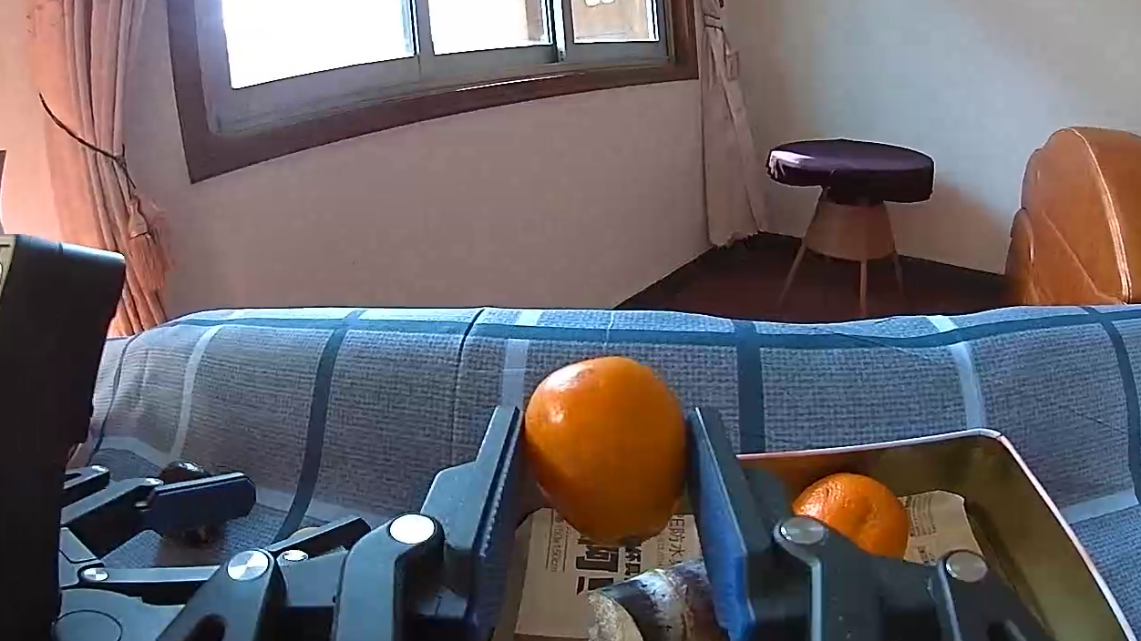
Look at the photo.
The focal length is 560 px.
Can the hand, opened 18 millimetres, get around the orange located at (602, 425)?
=> No
Where along the depth axis is the orange located at (602, 425), counting from the camera? Answer in millimetres. Tell me briefly.
=> Relative to the camera, the orange located at (602, 425) sits at a depth of 104 millimetres.
